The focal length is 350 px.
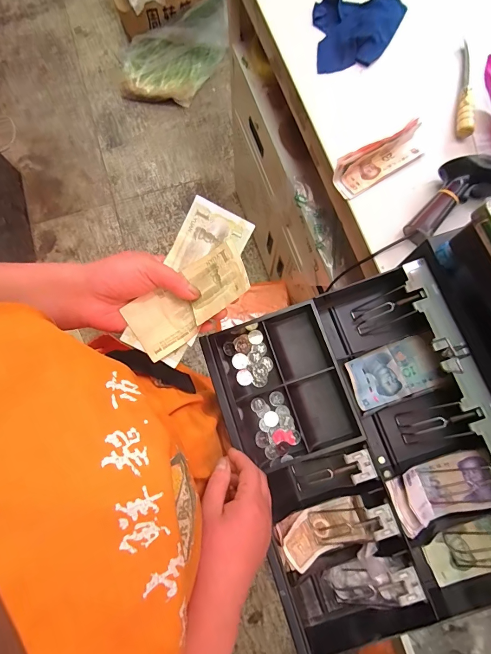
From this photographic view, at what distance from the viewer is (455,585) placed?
0.401 m

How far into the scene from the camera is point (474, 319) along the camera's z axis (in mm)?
431

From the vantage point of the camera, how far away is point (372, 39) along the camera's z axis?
59.7 centimetres

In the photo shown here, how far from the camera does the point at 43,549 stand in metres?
0.155

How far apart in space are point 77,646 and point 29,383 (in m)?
0.121

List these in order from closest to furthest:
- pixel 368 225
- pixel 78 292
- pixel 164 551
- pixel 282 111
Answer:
pixel 164 551 < pixel 78 292 < pixel 368 225 < pixel 282 111

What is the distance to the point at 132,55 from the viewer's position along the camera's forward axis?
157.6cm

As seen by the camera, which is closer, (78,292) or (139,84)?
(78,292)

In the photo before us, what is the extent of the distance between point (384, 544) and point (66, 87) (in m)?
2.167

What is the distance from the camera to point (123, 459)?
0.656ft

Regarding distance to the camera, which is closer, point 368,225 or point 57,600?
point 57,600

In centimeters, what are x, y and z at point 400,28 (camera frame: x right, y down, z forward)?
(27.9, -53.7, 62.1)

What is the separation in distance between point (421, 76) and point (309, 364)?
1.819 ft

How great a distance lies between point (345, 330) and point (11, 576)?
425 millimetres

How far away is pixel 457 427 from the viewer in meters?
0.401

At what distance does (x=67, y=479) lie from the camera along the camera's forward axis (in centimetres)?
17.5

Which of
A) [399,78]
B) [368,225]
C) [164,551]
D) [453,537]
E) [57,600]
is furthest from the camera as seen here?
[399,78]

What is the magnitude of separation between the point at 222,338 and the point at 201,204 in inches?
7.30

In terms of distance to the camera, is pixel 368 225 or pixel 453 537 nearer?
pixel 453 537

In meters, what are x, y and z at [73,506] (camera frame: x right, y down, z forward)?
(-0.085, 0.089, 0.171)

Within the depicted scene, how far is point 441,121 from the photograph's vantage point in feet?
1.886

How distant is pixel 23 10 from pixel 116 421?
2.518 m

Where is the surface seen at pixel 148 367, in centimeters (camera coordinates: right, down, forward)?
(-10.9, 4.5, 38.9)
